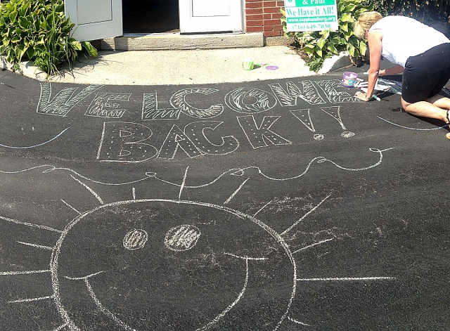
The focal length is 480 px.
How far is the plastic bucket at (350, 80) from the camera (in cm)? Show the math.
Edge pixels: (349, 71), (349, 87)
True span ~ 20.3 cm
Span in pixels = 87 - 71 = 16 px
Depth = focal length * true span / span in pixels = 480 * 20.3 / 16 = 609.0 cm
